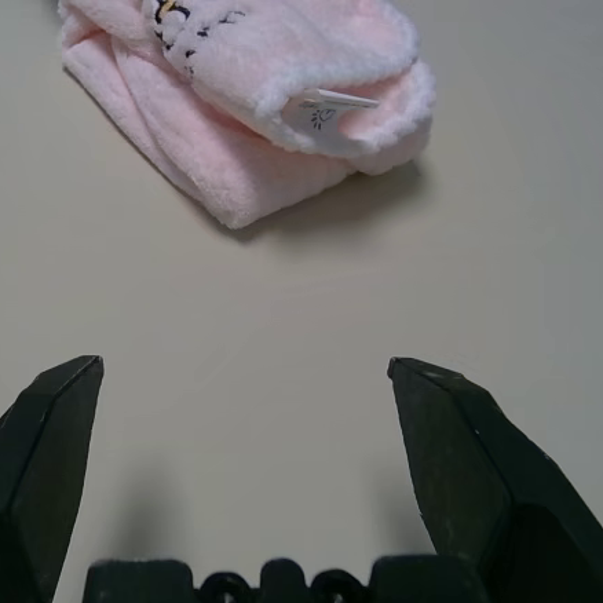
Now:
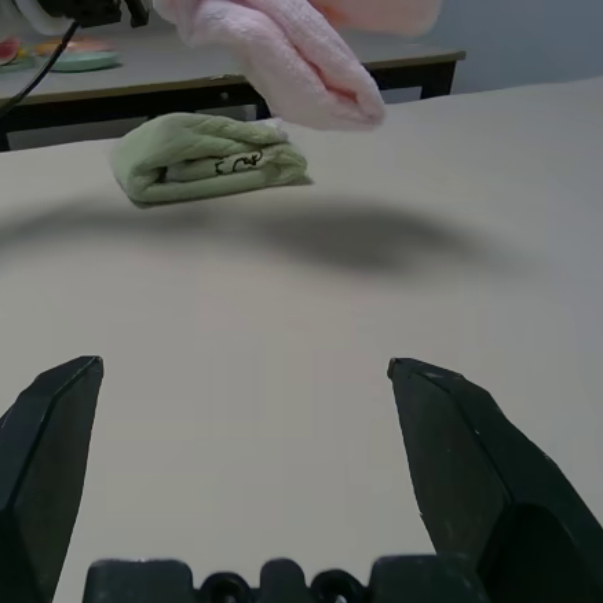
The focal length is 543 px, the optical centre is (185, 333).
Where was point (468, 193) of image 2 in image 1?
out of view
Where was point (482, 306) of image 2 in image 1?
[548, 75]
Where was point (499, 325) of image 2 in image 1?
[557, 96]
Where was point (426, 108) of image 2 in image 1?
out of view
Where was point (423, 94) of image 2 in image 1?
out of view
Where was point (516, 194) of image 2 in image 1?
out of view
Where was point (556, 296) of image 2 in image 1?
out of view
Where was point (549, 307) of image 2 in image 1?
out of view
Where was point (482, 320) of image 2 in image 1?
[543, 88]
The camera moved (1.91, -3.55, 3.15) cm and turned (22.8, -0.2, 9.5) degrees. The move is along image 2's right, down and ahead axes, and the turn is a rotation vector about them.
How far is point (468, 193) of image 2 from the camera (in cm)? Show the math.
Same point in image 1: out of view, so can't triangulate
Estimated depth: about 48.6 cm
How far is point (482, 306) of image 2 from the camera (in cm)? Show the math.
Same point in image 1: (548, 75)
Lens distortion: too large to triangulate
Estimated depth: about 32.0 cm
